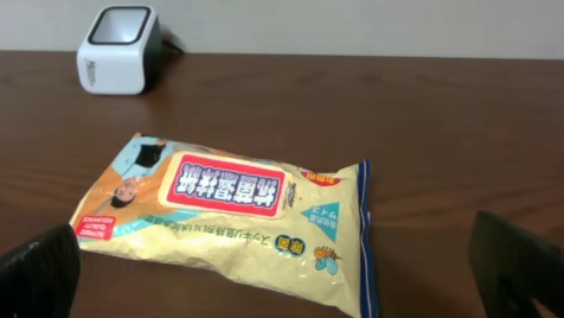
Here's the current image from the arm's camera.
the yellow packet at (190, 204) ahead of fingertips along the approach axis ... 148 mm
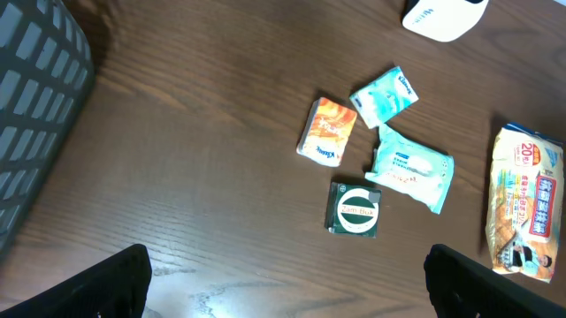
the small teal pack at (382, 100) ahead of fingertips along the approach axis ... 293 mm
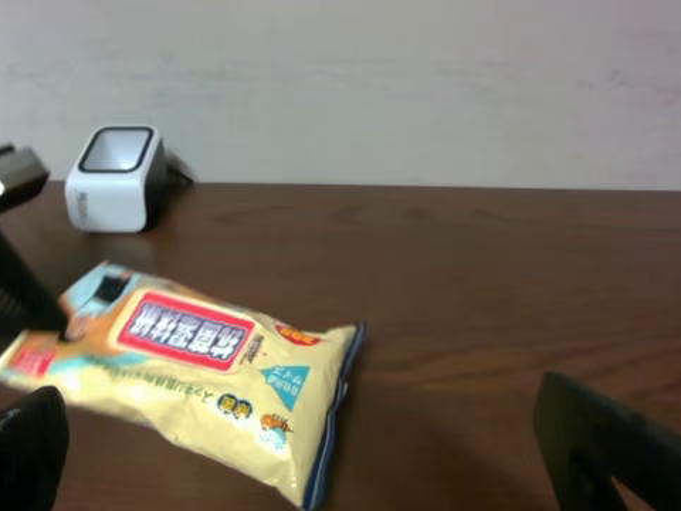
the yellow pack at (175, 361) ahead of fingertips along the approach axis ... 150 mm
